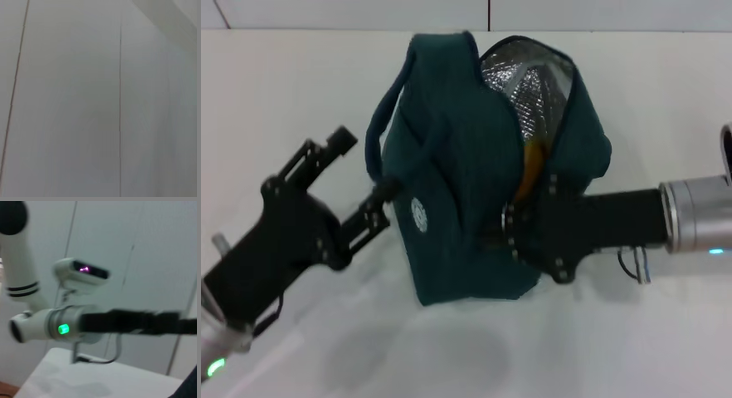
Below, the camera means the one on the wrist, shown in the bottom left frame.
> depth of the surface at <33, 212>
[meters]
Roughly 1.26 m.
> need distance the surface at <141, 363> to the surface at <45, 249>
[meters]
The distance is about 0.78 m.
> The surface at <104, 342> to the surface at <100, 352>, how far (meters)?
approx 0.06 m
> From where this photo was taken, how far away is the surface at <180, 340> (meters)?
Its depth is about 1.25 m.
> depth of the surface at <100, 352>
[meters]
1.34 m from the camera.
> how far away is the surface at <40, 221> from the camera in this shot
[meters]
I'd say 1.26 m.
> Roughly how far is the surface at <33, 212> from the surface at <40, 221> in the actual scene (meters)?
Around 0.06 m, point to point.
